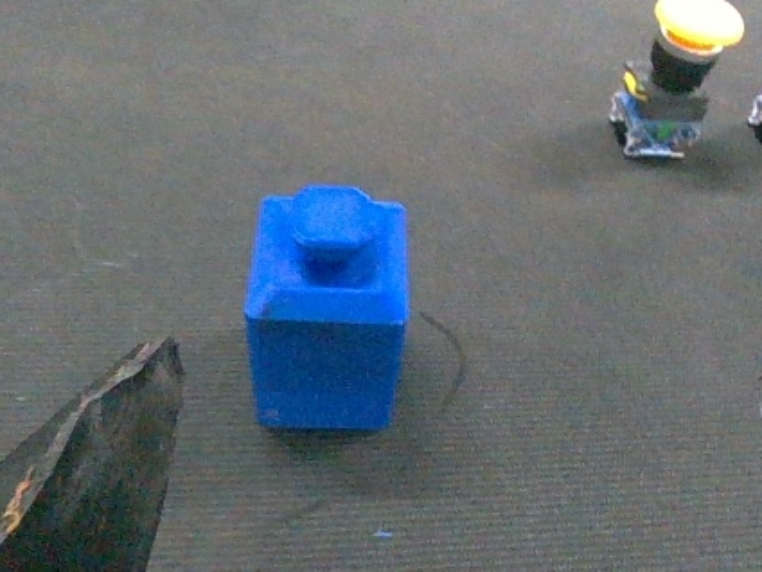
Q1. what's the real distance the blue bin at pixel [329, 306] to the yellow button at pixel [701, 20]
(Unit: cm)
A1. ~21.8 cm.

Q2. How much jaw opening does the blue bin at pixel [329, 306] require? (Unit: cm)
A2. ~4.5 cm.

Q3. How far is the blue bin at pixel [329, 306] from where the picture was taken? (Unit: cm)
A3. ~20.0 cm.

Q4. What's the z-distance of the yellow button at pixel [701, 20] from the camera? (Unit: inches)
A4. ~12.5 in.

